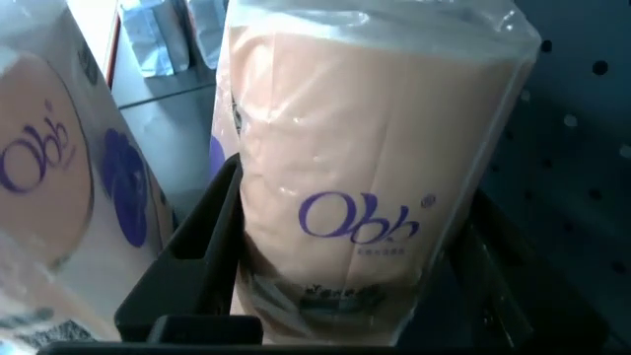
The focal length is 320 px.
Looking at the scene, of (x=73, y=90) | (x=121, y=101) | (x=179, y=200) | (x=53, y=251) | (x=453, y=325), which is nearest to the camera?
(x=53, y=251)

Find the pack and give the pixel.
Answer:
(365, 169)

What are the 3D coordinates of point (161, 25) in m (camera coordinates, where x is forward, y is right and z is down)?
(0.460, -0.221, -0.217)

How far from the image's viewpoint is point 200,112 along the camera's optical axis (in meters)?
0.402

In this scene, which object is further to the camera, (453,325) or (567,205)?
(453,325)

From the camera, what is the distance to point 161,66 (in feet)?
1.616

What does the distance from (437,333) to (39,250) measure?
8.81 inches

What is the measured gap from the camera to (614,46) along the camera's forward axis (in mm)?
126

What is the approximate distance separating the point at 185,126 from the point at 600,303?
38.9 centimetres

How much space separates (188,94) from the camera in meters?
0.438

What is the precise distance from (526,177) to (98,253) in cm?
23.4

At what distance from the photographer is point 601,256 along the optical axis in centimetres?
15.5

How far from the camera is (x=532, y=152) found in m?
0.173

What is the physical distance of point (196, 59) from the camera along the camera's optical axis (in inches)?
20.41

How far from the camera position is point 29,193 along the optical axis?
0.128 metres

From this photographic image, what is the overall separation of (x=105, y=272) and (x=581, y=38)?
250 millimetres

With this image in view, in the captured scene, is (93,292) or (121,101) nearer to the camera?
(93,292)

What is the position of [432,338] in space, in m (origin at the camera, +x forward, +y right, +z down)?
(0.208, 0.076, 0.105)
